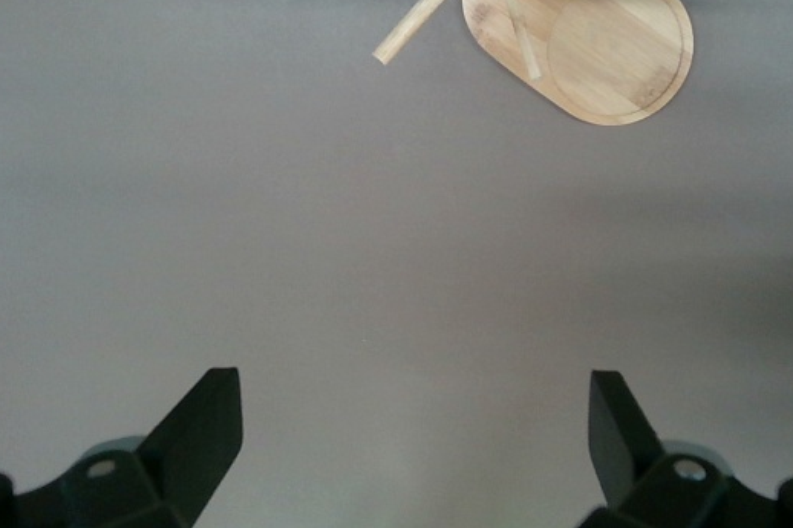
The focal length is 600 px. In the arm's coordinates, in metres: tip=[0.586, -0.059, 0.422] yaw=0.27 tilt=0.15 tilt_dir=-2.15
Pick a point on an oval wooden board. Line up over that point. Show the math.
Oval wooden board: pixel (608, 28)
Going straight down, the gripper lands at: (489, 164)
Gap right in the picture ≈ 0.109 m
Gap up in the picture ≈ 0.127 m
Picture right, in the arm's axes = (cos(yaw), sin(yaw)) = (cos(0.27), sin(0.27)) = (0.964, 0.267)
Picture up, in the arm's axes = (-sin(yaw), cos(yaw)) = (-0.267, 0.964)
Move = gap right × picture right + gap up × picture up = 0.109 × (0.964, 0.267) + 0.127 × (-0.267, 0.964) = (0.071, 0.152) m
Target = tip + move = (0.586, -0.059) + (0.071, 0.152) = (0.657, 0.093) m
Length of the move = √(0.071² + 0.152²) = 0.168 m
Lined up already (within 0.02 m)? 0.168 ≥ 0.02, so no
